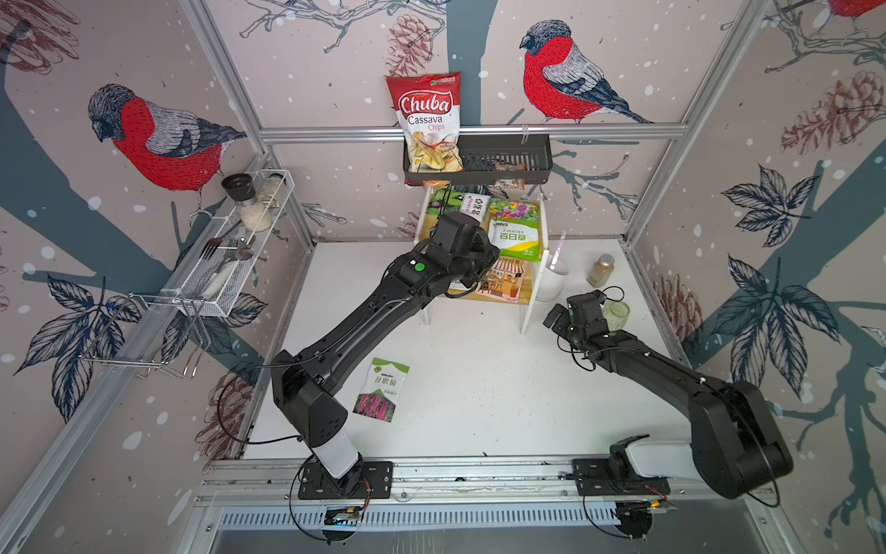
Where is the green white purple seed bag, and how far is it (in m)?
(384, 382), 0.888 m
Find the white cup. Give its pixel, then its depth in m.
(553, 273), 0.922 m
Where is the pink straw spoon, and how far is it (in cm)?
(557, 254), 103.4 cm
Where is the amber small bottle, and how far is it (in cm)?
(598, 274), 105.1 cm
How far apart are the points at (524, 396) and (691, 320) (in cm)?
54.3
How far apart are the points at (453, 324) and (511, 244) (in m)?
0.36
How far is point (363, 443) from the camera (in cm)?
80.3
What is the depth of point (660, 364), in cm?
54.5
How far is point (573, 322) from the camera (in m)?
0.73
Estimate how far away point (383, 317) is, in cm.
48.1
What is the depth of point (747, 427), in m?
0.46
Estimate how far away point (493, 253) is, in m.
0.64
